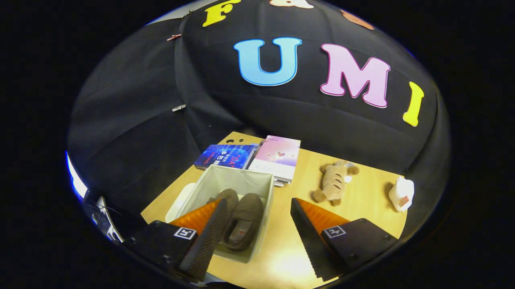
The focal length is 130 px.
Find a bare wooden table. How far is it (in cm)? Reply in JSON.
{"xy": [362, 208], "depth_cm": 34.8}
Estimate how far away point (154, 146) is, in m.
0.71
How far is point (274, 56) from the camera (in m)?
0.47
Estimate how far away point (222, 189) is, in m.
0.45
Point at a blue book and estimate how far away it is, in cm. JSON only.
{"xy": [225, 156], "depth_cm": 58.9}
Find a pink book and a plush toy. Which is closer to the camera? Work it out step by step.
Pink book: pixel (277, 156), depth: about 50.0 cm
Plush toy: pixel (334, 180), depth: about 42.2 cm
Comparison: 42.2 < 50.0
Closer to the camera: plush toy
